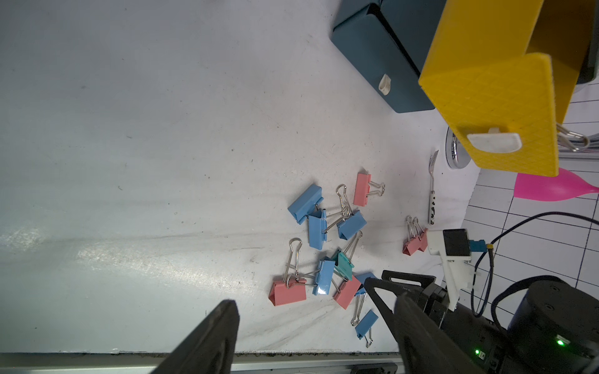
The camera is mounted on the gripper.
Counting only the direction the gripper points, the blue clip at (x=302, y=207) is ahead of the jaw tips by 17.6 cm.
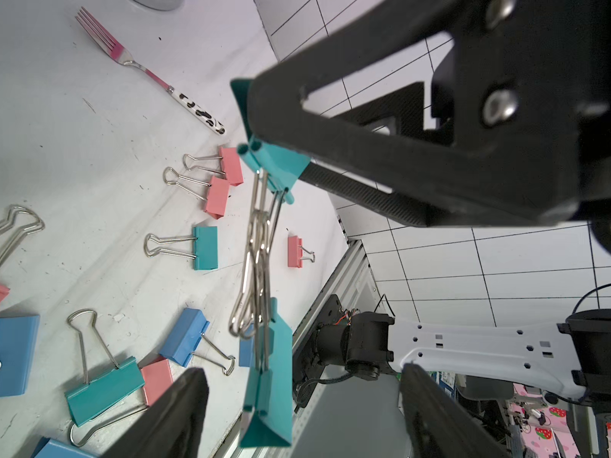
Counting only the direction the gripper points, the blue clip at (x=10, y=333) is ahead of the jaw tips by 6.9 cm.
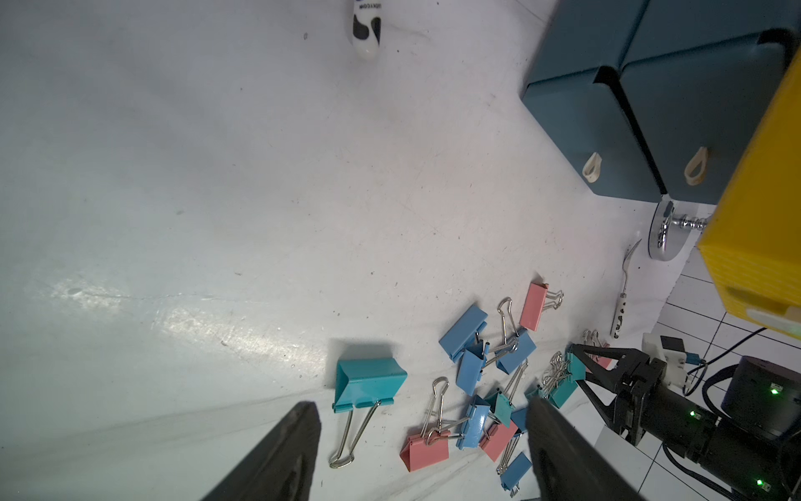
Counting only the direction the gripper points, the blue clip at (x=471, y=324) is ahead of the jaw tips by 15.1 cm.
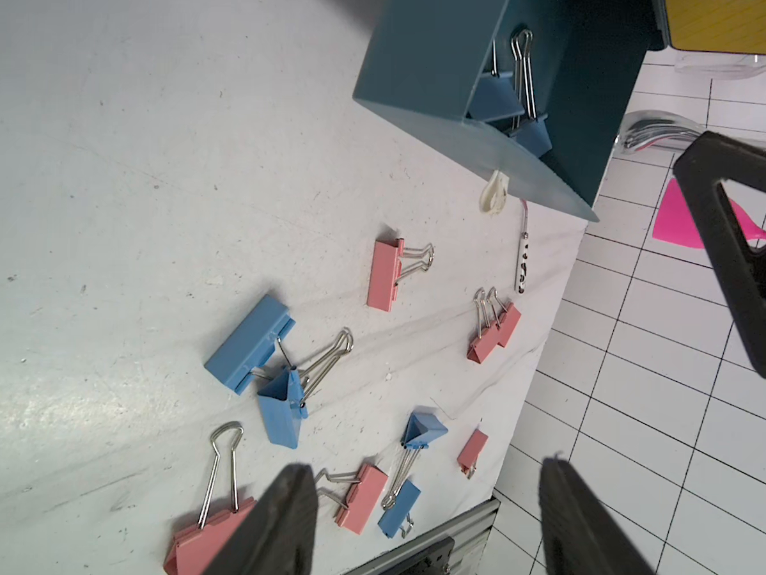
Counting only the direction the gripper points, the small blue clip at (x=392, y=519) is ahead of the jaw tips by 22.1 cm.
